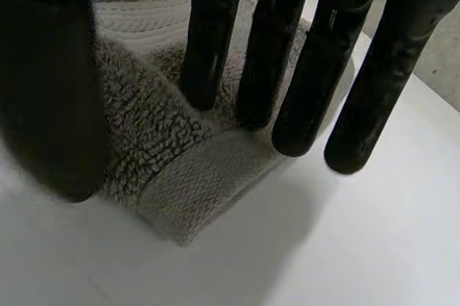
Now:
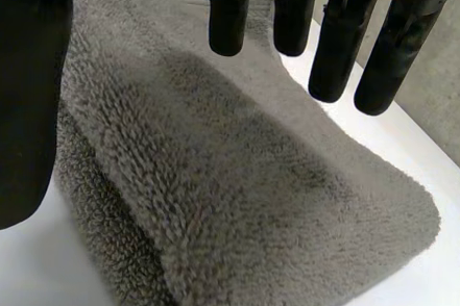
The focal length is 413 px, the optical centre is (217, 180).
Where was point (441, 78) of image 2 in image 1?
out of view
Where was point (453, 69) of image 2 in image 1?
out of view
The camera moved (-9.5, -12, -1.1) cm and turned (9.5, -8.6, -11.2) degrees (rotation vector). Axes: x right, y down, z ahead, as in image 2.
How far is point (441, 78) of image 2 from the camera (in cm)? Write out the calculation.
Match in image 1: out of view, so can't triangulate
Estimated depth ≈ 58.4 cm
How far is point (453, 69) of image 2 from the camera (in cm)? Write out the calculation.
Match in image 1: out of view, so can't triangulate
Estimated depth ≈ 57.2 cm
